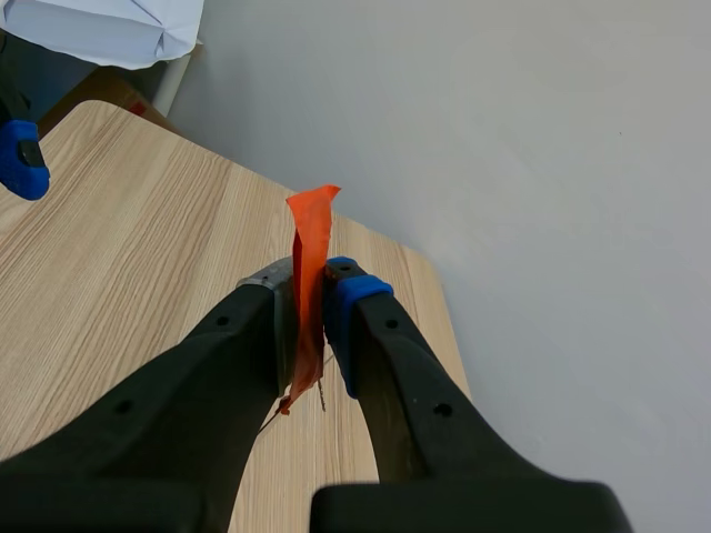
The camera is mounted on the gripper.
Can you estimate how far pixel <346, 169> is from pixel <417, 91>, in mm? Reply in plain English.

Straight-line distance, pixel <417, 91> to pixel <346, 169>: 189mm.

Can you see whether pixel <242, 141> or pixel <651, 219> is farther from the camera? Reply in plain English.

Ranking pixel <242, 141> and pixel <651, 219> by depth, the farther comes out as pixel <242, 141>.

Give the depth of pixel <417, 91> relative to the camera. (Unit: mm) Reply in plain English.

The photo places pixel <417, 91> at a depth of 698mm.

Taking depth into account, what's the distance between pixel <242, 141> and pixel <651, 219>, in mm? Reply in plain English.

Pixel <242, 141> and pixel <651, 219> sit about 737mm from each other.

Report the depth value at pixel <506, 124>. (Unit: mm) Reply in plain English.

In this image, the depth of pixel <506, 124> is roughly 661mm.

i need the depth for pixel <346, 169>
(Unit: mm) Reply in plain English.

The range from the camera to pixel <346, 169> is 804mm.

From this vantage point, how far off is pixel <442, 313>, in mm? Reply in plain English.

Seen from the camera, pixel <442, 313> lies at a depth of 712mm.

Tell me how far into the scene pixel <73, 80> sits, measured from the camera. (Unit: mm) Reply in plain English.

Seen from the camera, pixel <73, 80> lies at a depth of 893mm.

